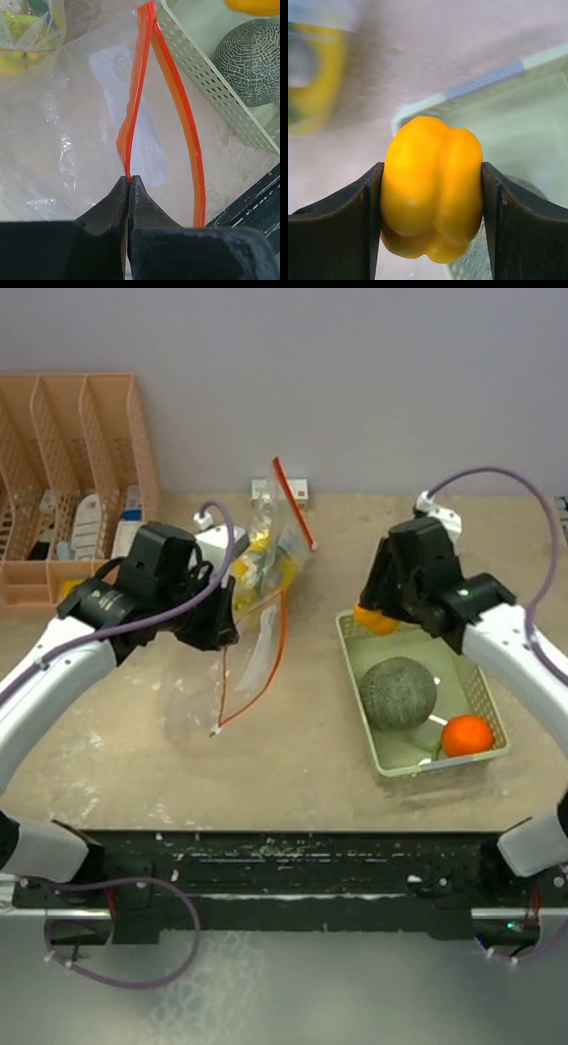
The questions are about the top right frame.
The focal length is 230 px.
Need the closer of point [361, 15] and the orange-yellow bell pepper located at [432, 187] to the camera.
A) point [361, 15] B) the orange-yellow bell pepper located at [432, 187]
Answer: B)
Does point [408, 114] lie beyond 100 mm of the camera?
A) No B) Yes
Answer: B)
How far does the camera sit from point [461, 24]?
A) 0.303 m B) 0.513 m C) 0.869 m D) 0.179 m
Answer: A)
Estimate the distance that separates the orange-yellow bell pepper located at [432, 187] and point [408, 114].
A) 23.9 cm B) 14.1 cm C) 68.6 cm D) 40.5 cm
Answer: B)
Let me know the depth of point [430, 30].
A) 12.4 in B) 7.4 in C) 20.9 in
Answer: A)
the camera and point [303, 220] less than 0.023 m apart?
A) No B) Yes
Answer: A)
